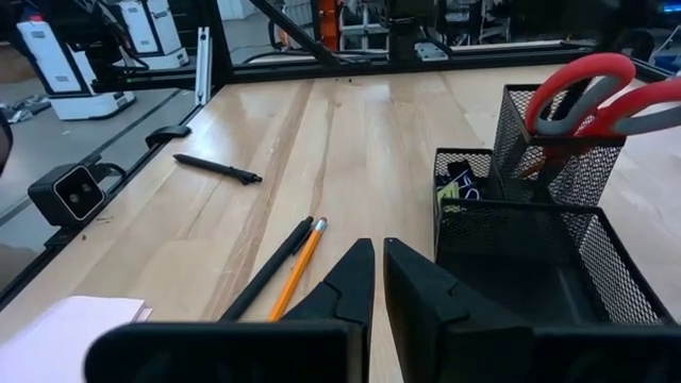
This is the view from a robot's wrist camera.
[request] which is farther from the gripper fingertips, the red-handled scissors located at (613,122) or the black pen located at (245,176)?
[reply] black pen
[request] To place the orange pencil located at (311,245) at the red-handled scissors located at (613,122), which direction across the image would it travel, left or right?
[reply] right
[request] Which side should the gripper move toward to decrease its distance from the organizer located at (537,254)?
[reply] right
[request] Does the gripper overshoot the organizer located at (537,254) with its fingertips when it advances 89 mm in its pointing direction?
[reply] No
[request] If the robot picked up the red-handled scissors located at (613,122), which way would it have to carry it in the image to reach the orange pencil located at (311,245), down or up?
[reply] down
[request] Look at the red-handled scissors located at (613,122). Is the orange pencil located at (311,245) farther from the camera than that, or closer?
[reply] farther
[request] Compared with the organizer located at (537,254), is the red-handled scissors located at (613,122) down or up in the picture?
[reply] up
